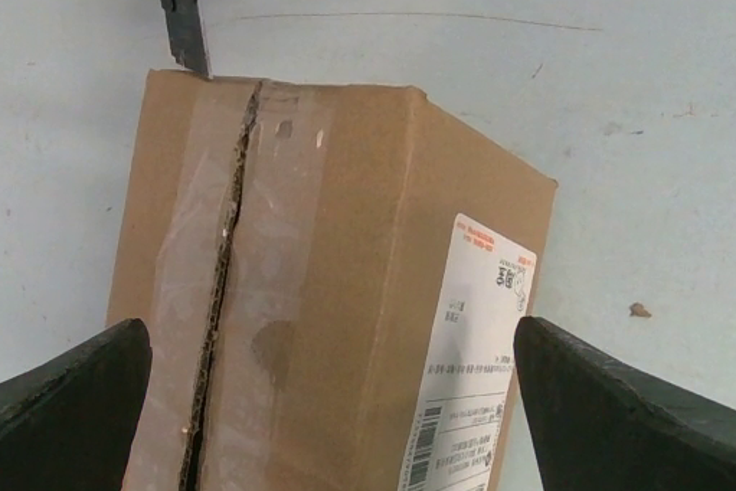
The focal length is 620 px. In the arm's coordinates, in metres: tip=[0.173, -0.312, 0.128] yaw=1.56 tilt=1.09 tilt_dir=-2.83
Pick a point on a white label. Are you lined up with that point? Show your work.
White label: pixel (491, 265)
Spot straight below the gripper: (331, 329)
Offset right in the picture ~ 0.022 m
Offset up in the picture ~ 0.019 m
Picture right, in the arm's axes = (cos(yaw), sin(yaw)) = (cos(1.56), sin(1.56)) = (0.011, 1.000)
Picture up, in the arm's axes = (-sin(yaw), cos(yaw)) = (-1.000, 0.011)
Move = offset right * picture right + offset up * picture up = 0.022 * (0.011, 1.000) + 0.019 * (-1.000, 0.011) = (-0.019, 0.022) m
Goal = tip + move = (0.173, -0.312) + (-0.019, 0.022) = (0.154, -0.290) m
Distance to move = sqrt((-0.019)**2 + 0.022**2) = 0.029 m
Lined up (within 0.02 m)? 0.029 >= 0.02, so no
